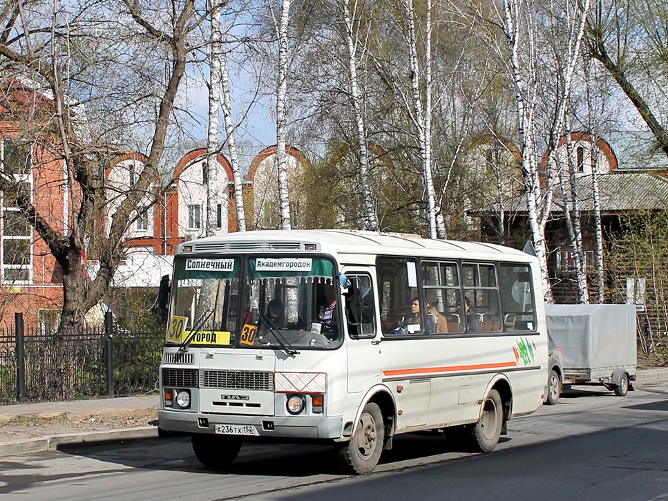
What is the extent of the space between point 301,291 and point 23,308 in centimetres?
1563

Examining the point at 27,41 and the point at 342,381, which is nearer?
the point at 342,381

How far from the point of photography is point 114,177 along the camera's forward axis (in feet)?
66.8

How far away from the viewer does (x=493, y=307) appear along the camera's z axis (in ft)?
42.9

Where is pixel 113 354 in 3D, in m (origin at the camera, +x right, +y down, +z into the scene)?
(-4.36, 2.05, 18.28)

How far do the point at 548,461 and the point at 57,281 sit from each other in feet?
70.5

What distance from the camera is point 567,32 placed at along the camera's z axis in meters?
28.9

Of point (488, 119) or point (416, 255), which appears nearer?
point (416, 255)

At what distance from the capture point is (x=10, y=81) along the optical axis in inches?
660

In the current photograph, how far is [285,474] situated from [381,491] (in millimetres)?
1675

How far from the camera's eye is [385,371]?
10653 millimetres

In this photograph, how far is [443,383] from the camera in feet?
38.5

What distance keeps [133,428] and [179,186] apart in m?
6.55

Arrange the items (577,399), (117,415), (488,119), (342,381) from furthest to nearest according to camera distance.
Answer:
(488,119), (577,399), (117,415), (342,381)

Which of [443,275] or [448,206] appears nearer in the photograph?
[443,275]

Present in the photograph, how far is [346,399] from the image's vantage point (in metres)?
9.99

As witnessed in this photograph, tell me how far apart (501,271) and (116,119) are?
833cm

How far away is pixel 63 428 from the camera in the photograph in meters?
14.1

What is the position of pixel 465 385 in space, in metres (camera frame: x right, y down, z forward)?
(1.73, 1.78, 12.15)

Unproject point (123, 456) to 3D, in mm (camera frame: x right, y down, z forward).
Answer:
(-2847, 2791, 12519)

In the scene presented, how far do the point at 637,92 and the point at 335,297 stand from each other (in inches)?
1036

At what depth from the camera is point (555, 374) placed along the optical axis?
66.2 feet

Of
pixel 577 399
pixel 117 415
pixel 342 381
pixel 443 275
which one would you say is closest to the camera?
pixel 342 381
